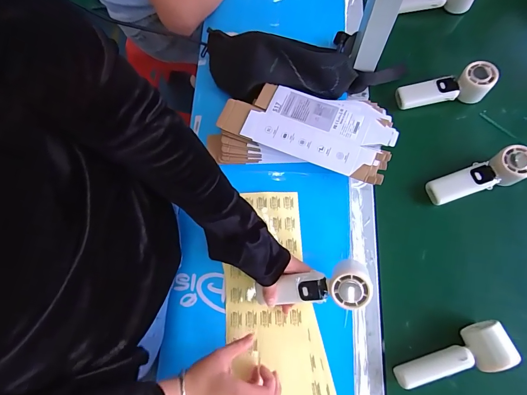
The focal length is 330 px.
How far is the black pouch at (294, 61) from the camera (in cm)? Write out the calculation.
Edge pixels: (209, 65), (403, 70)
Physical size ≈ 35.2 cm
Apparent size = √((403 − 209)² + (70 − 65)²) = 194 px
Depth = focal length × physical size ÷ apparent size = 330 × 35.2 ÷ 194 = 59.9 cm
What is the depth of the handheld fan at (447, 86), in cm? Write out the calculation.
Edge pixels: (398, 107), (499, 72)
Physical size ≈ 20.1 cm
Apparent size = √((499 − 398)² + (107 − 72)²) = 107 px
Depth = focal length × physical size ÷ apparent size = 330 × 20.1 ÷ 107 = 62.0 cm
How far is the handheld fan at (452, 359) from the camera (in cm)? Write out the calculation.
Edge pixels: (393, 371), (515, 347)
Physical size ≈ 17.8 cm
Apparent size = √((515 − 393)² + (371 − 347)²) = 124 px
Depth = focal length × physical size ÷ apparent size = 330 × 17.8 ÷ 124 = 47.4 cm
